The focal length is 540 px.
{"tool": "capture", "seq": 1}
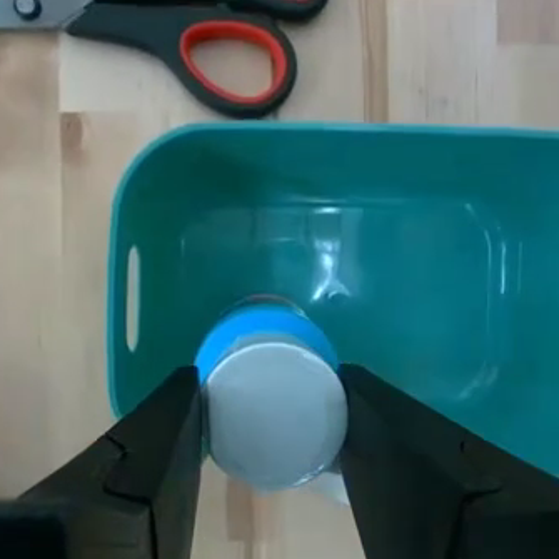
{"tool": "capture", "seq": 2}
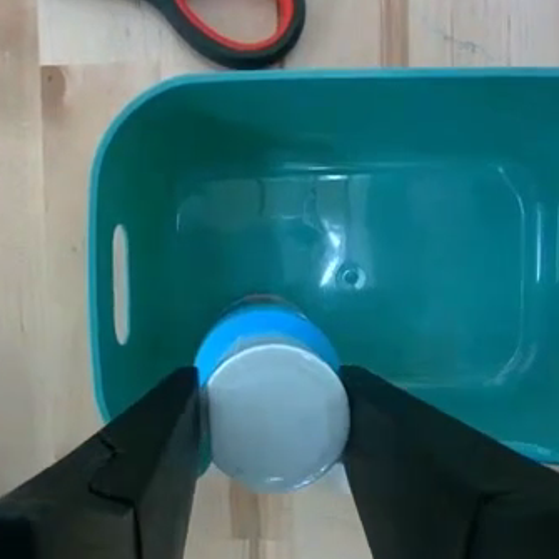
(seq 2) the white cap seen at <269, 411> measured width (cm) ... 2.4
